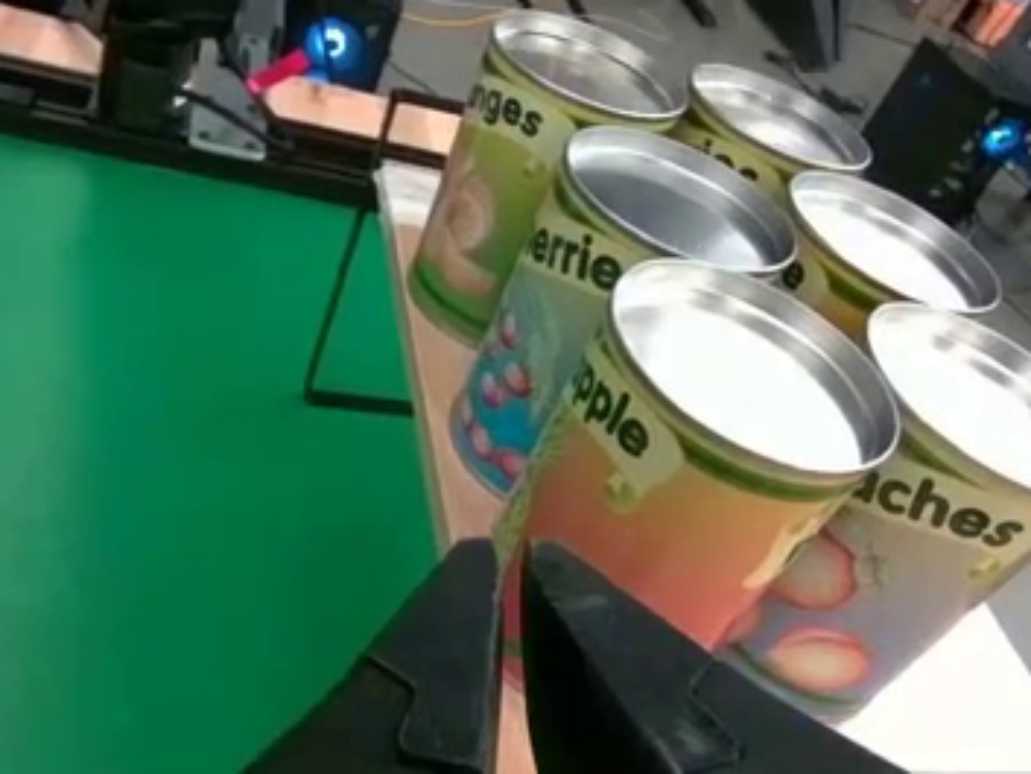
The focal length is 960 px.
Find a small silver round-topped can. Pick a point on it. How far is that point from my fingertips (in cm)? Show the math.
Where the fingertips would meet: at (531, 593), depth ≈ 10.9 cm
Small silver round-topped can: at (1006, 465), depth ≈ 21.0 cm
Ahead = object depth - fingertip depth = 21.0 - 10.9 = 10.1 cm
Right of the fingertips ≈ 11.5 cm
Down from the fingertips ≈ -1.1 cm
Straight-line distance = √(ahead² + right² + down²) = √(10.1² + 11.5² + (-1.1)²) = 15.3 cm
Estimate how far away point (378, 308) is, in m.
0.620
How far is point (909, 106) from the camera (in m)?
3.307
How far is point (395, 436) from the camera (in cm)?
53.7
